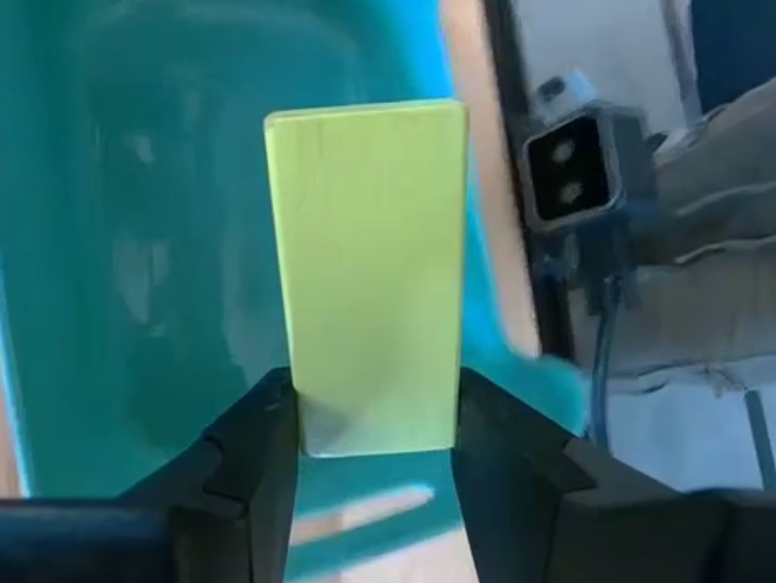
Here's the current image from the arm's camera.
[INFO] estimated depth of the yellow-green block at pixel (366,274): 9 cm
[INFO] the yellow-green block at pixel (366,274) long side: 6 cm
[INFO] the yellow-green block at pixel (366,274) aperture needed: 3 cm
